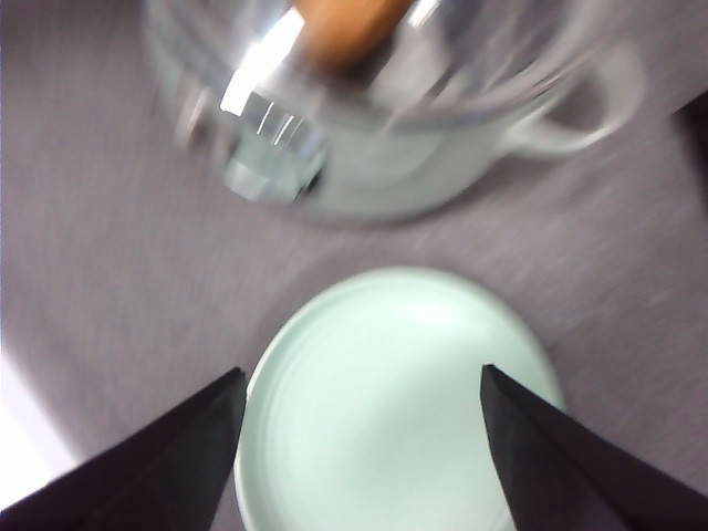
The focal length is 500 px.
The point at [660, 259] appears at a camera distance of 382 mm.
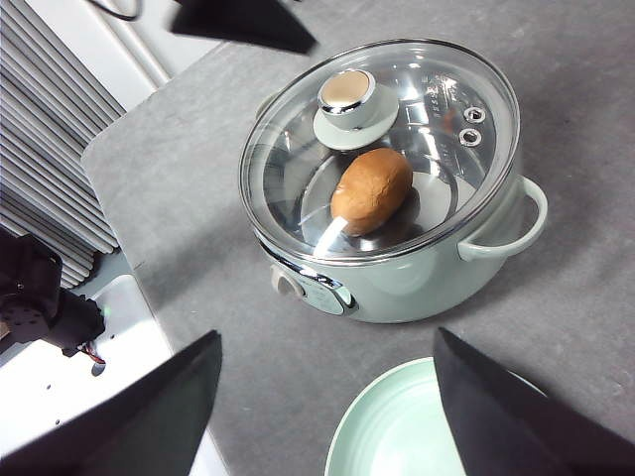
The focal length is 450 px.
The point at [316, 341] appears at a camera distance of 454 mm.
